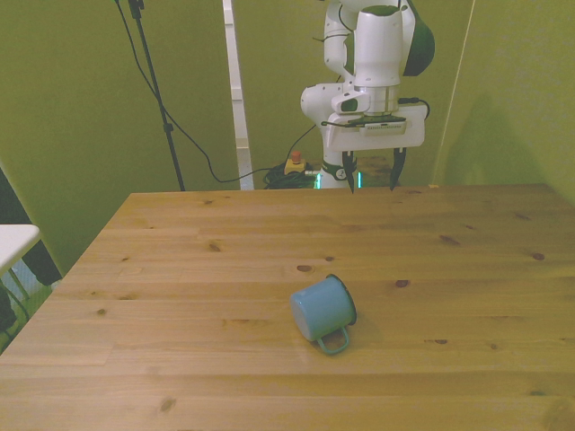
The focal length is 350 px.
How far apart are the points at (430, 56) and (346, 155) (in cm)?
25.4
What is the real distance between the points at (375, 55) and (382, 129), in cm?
14.3
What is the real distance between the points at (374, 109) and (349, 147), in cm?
9.0
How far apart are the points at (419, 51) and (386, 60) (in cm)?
11.5
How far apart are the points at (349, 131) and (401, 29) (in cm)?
19.5
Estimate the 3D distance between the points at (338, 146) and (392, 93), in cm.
14.0
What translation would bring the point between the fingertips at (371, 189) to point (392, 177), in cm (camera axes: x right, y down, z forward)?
3.8, -2.5, -2.4
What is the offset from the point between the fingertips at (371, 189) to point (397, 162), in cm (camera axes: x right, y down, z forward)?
4.5, -5.5, -4.1
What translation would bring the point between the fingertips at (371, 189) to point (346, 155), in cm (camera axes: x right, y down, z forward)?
-6.3, -6.7, -4.7
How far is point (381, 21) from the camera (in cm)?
59.8
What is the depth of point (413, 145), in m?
0.72
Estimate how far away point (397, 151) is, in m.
0.73
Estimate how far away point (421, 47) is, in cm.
68.4
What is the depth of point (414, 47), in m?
0.69
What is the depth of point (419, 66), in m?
0.71
